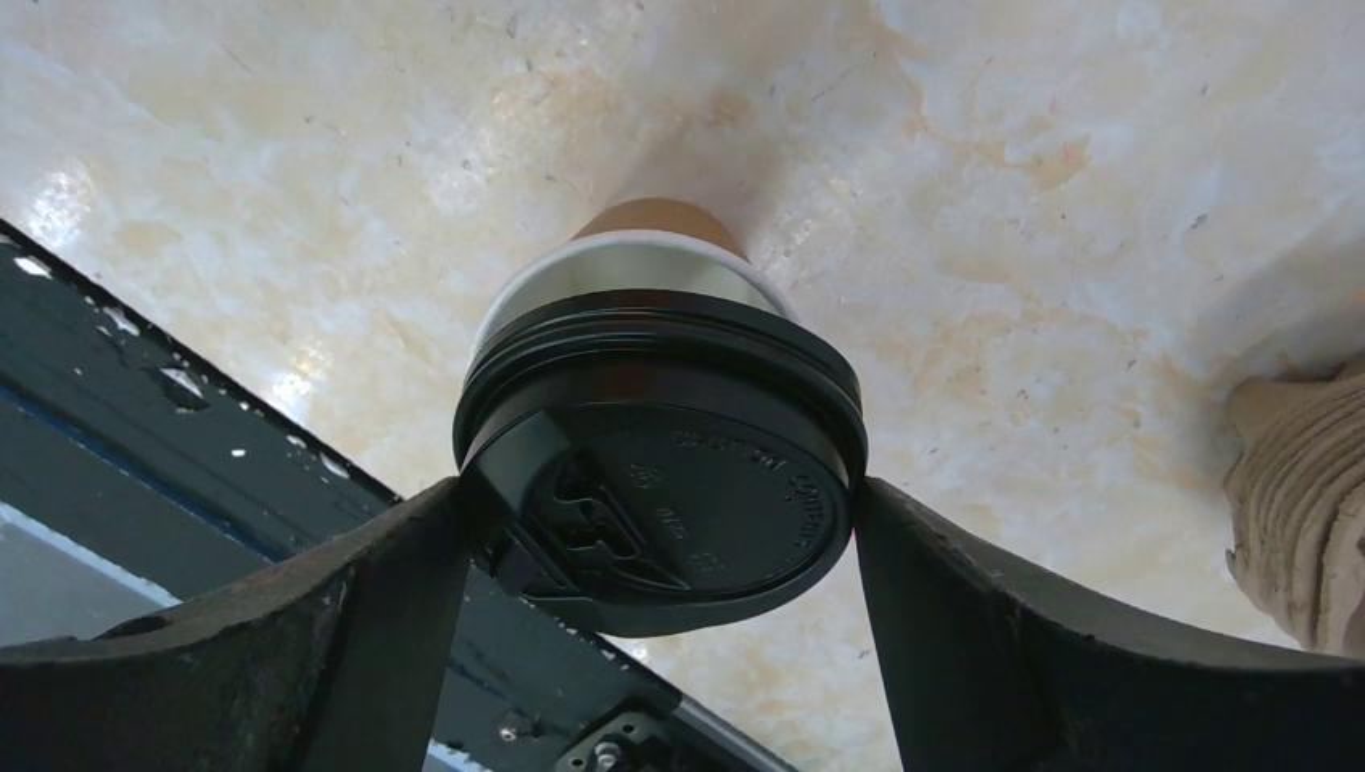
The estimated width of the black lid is 8 cm.
